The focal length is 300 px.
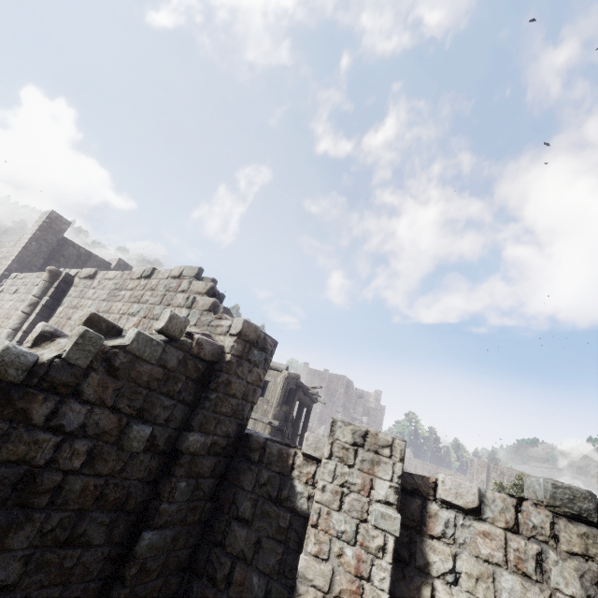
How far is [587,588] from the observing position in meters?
4.04

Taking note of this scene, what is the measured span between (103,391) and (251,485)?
3190 millimetres

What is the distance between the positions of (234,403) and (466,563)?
4.42 metres

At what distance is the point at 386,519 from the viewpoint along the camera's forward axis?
454 cm

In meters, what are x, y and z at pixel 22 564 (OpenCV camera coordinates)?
(-3.26, 3.14, 3.53)

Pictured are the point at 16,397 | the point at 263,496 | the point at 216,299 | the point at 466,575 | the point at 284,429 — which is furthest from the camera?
the point at 284,429

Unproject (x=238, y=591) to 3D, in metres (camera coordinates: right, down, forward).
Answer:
(-0.98, 4.78, 4.88)

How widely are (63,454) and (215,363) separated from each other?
252 cm

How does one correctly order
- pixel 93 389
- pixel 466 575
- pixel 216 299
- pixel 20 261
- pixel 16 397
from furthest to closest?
pixel 20 261 → pixel 216 299 → pixel 466 575 → pixel 93 389 → pixel 16 397

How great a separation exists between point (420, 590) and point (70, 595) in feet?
15.9

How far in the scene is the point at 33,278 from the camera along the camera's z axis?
14.0m

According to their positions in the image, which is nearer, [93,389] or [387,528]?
[93,389]

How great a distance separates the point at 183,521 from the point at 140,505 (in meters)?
0.82

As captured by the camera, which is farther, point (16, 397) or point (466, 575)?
point (466, 575)

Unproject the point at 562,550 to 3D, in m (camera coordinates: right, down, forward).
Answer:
(3.75, 3.58, 4.25)

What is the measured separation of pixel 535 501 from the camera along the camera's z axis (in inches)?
180

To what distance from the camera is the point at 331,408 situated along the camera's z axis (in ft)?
222

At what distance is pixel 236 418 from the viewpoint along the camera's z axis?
19.5 feet

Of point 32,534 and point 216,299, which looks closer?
point 32,534

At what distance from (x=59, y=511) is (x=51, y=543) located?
368 mm

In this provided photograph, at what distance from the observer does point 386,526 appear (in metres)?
4.50

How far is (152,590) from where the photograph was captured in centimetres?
461

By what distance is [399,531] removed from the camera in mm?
4445
